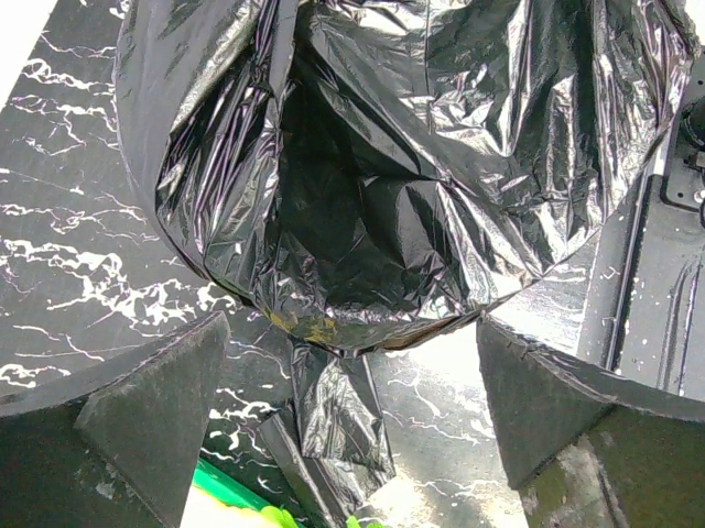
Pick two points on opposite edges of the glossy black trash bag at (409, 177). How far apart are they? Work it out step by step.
Real size: about 22.0 cm
Edges: (131, 177), (637, 177)
Size in pixels = 637 - 131 = 506 px
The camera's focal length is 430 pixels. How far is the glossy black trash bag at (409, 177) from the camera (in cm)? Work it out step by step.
Distance from the camera = focal length * real size / size in pixels = 430 * 22.0 / 506 = 18.7 cm
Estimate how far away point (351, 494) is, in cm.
40.9
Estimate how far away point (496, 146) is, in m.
0.194
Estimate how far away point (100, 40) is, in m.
0.522
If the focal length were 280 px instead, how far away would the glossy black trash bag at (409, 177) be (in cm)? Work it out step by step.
Distance from the camera = focal length * real size / size in pixels = 280 * 22.0 / 506 = 12.2 cm
